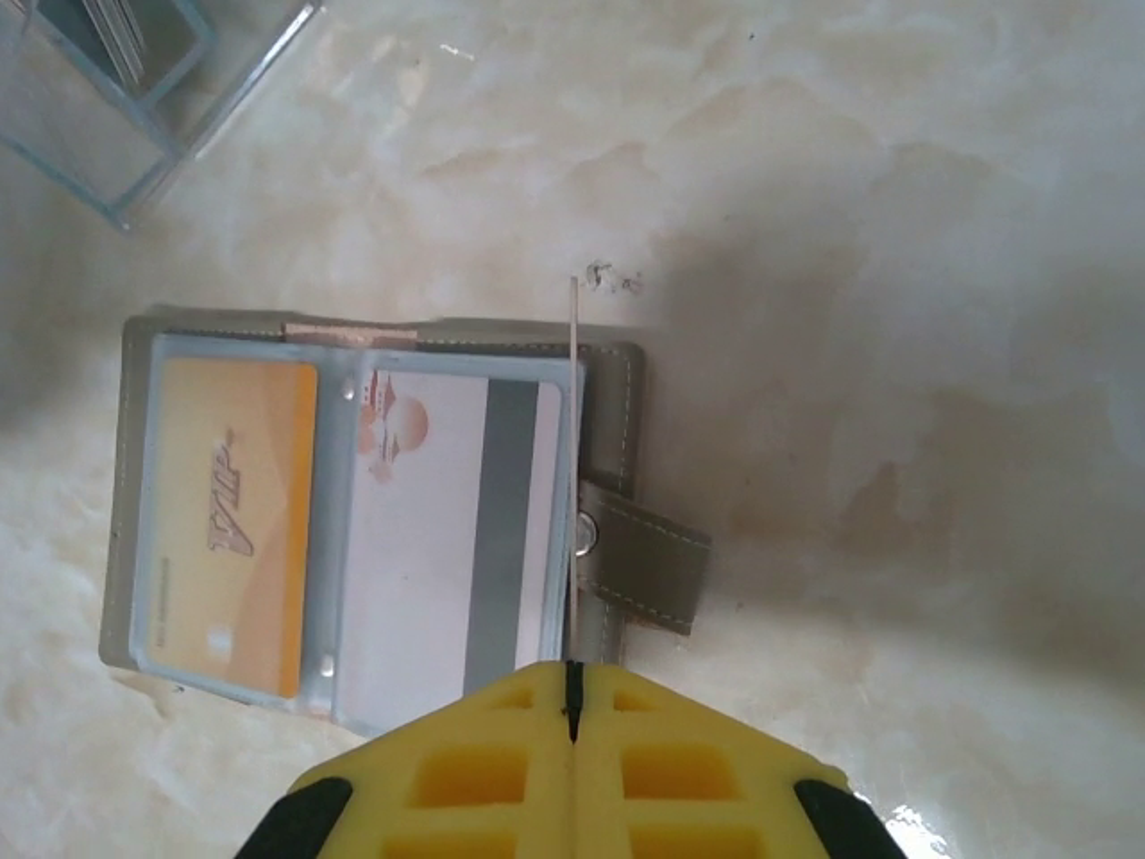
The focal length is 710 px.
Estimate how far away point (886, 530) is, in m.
0.140
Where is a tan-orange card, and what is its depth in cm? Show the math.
Position in the image: (237, 419)
Opposite edges: (219, 678), (239, 360)
Apparent size = sqrt((239 - 219)^2 + (678 - 360)^2) = 319 px
Physical size: about 8.5 cm
Depth = focal length * physical size / apparent size = 710 * 8.5 / 319 = 18.9 cm
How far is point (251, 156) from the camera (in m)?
0.200
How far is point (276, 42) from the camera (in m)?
0.196
